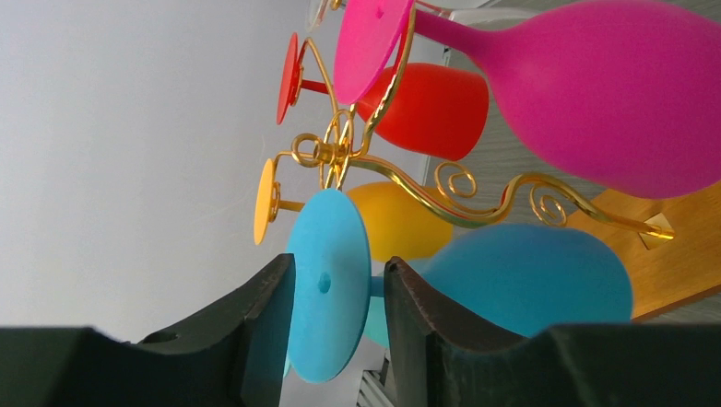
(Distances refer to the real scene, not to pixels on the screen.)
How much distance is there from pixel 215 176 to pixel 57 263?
282 millimetres

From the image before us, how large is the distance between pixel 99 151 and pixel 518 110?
662 mm

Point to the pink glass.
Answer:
(595, 99)

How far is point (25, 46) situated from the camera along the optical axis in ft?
1.879

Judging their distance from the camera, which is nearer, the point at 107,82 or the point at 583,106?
the point at 583,106

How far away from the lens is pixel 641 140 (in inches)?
6.60

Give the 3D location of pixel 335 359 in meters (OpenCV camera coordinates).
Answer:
(-0.009, 0.052, 0.132)

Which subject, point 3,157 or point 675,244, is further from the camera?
point 3,157

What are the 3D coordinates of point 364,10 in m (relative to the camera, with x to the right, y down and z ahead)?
(0.001, -0.074, 0.154)

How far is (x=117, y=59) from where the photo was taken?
621 millimetres

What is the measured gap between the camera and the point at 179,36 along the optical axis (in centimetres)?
65.4

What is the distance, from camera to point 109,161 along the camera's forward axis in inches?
24.69

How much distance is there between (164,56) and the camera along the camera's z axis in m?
0.647

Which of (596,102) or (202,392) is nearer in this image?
(202,392)

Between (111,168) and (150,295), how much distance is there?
0.222 metres

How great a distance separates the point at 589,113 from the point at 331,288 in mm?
125

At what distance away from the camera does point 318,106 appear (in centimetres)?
75.6

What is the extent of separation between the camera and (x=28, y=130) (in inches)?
22.87
